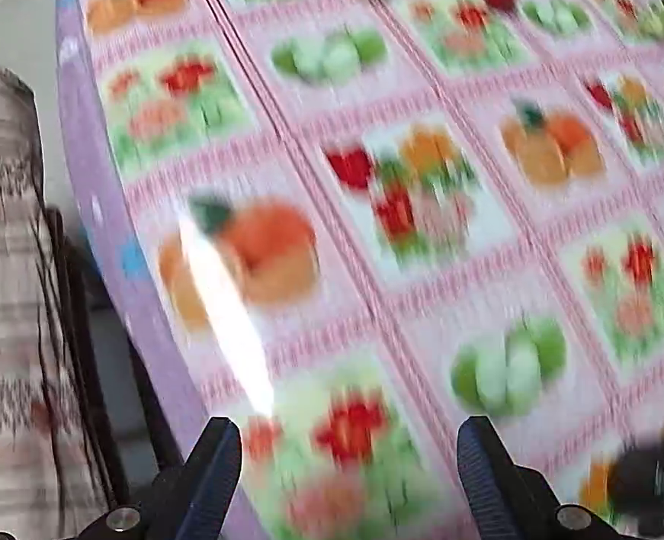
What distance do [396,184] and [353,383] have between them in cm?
12.4

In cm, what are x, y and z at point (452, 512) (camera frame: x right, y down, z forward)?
(6.3, 12.8, 21.9)

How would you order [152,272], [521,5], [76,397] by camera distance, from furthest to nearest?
[76,397] → [521,5] → [152,272]

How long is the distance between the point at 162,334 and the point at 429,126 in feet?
0.705

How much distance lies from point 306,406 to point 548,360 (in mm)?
148

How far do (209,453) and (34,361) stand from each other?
432 mm

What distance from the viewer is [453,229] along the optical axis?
0.920ft

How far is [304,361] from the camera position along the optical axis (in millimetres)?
236

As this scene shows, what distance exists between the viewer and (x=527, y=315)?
26.7cm

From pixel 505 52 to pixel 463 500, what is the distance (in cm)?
33.5

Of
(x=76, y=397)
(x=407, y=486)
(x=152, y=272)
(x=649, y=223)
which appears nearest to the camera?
(x=407, y=486)

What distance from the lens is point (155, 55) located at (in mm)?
294

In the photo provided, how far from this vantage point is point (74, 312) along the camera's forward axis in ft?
1.789

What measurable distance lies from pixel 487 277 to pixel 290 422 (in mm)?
143

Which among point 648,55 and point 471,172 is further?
point 648,55

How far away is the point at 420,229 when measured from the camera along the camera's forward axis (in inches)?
10.88

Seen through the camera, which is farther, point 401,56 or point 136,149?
point 401,56

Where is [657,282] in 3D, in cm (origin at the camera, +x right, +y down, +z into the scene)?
(24.2, 0.5, 28.9)

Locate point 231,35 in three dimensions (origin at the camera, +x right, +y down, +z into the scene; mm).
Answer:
(-75, -174, 312)

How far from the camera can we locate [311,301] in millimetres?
248

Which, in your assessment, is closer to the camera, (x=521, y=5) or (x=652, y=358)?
(x=652, y=358)

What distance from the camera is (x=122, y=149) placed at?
26.8cm

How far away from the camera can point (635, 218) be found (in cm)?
30.4
